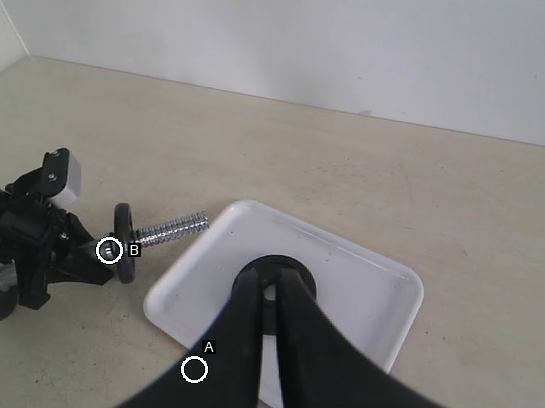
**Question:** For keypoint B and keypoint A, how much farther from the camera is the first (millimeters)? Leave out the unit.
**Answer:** 366

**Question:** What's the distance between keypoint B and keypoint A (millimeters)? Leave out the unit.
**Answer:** 398

